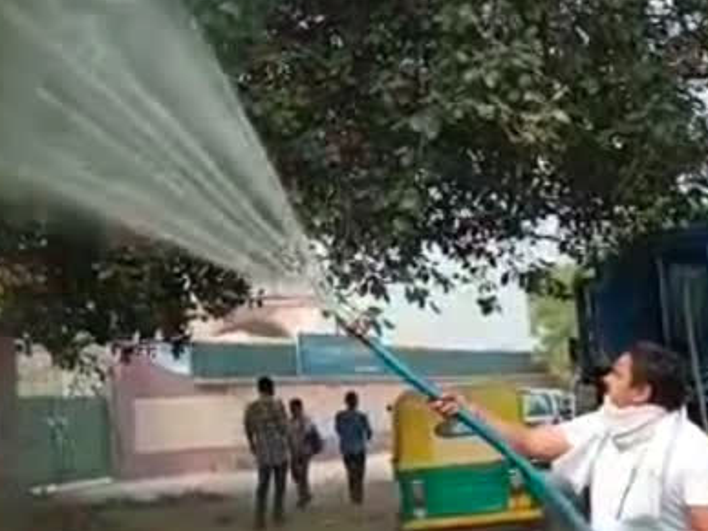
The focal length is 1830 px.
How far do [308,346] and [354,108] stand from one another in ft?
99.2

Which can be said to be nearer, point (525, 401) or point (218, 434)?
point (525, 401)

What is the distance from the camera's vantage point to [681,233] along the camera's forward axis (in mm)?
17513

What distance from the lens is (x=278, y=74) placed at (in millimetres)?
10459

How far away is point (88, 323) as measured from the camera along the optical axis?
18.6 m

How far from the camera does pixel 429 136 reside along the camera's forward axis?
9745 mm

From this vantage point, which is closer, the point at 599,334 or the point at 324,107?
the point at 324,107

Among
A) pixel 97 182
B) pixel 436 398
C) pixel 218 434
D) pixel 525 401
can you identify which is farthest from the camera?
pixel 218 434

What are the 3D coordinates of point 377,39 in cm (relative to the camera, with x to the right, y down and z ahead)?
(13, -127, 1035)

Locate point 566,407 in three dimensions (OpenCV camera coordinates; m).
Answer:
(3.22, 2.15, 27.77)

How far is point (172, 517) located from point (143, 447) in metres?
10.4

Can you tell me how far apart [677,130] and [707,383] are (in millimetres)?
6041

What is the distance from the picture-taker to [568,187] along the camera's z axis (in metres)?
13.9

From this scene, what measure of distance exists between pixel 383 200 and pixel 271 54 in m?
1.05

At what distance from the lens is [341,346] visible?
138ft

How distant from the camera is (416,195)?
10.2 m

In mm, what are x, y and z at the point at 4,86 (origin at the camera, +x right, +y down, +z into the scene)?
(-1497, -764, 7846)

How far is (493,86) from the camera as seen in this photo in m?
9.70

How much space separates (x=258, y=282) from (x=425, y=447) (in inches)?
322

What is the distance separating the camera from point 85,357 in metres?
25.6

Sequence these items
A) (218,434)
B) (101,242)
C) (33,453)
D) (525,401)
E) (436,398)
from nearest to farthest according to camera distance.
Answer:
1. (436,398)
2. (101,242)
3. (525,401)
4. (33,453)
5. (218,434)

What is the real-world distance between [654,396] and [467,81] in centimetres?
449

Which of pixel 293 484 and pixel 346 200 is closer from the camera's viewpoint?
pixel 346 200
